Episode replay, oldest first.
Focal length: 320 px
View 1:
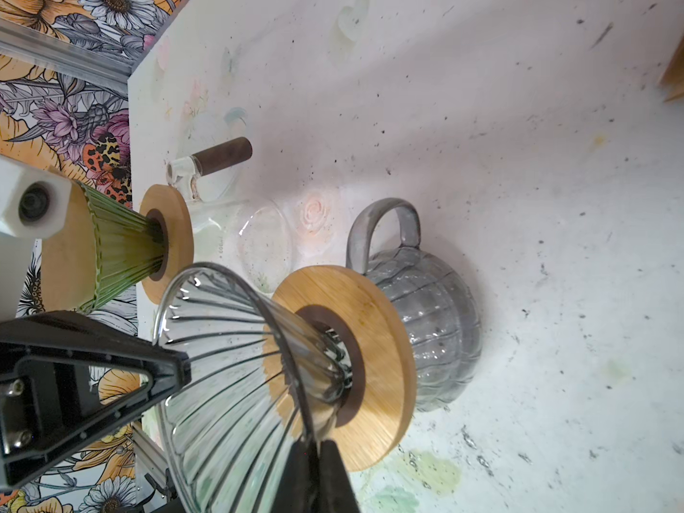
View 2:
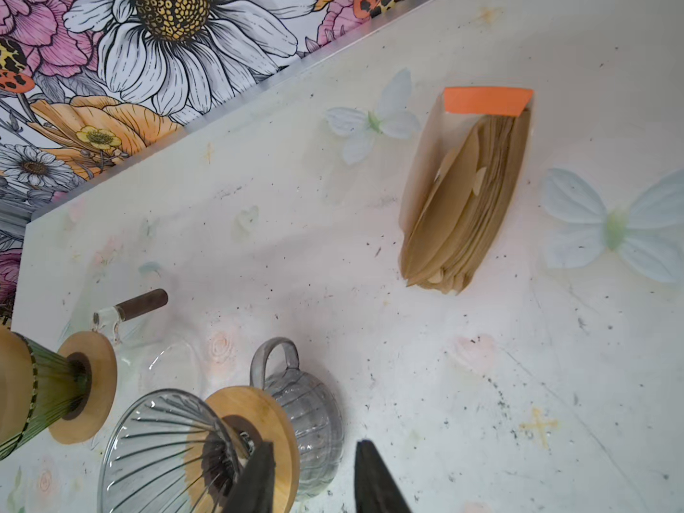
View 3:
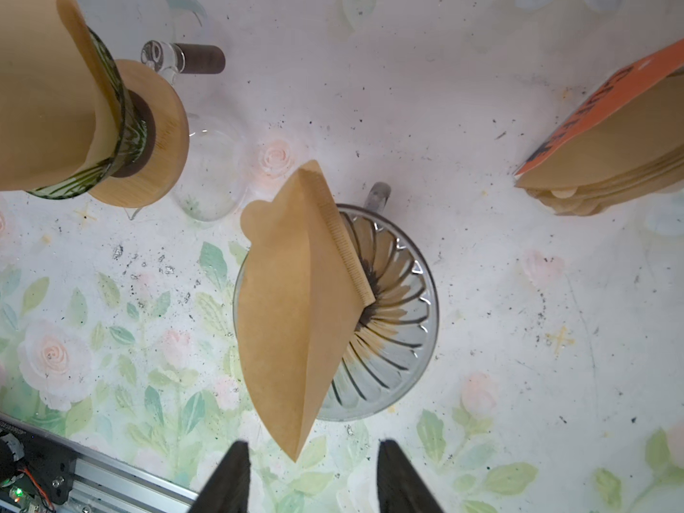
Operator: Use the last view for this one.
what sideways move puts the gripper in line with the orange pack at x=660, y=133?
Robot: Right: 24 cm.
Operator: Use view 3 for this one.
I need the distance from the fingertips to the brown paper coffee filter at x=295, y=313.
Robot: Approximately 5 cm.
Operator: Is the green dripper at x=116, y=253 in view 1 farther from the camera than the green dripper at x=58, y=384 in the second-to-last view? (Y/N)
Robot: N.
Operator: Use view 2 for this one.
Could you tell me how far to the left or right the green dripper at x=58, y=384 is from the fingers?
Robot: Left: 22 cm.
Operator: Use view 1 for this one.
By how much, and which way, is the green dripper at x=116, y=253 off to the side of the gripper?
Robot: Left: 14 cm.
